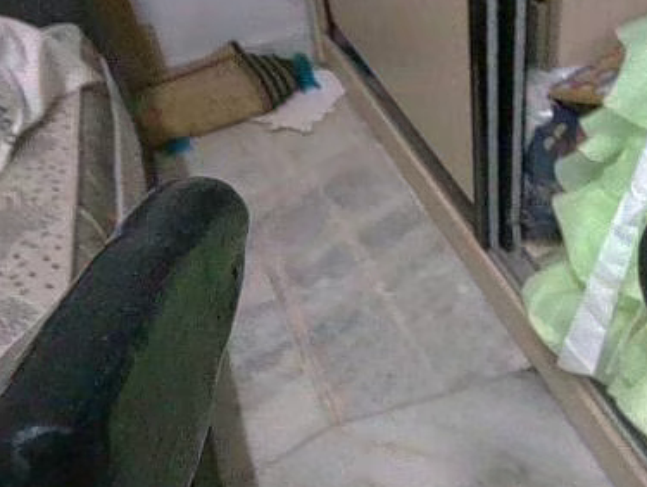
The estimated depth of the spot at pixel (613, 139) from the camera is 66cm.
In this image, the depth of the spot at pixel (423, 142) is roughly 125cm.
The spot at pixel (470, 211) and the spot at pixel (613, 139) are 45cm apart.
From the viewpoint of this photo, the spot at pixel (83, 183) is 82cm away.
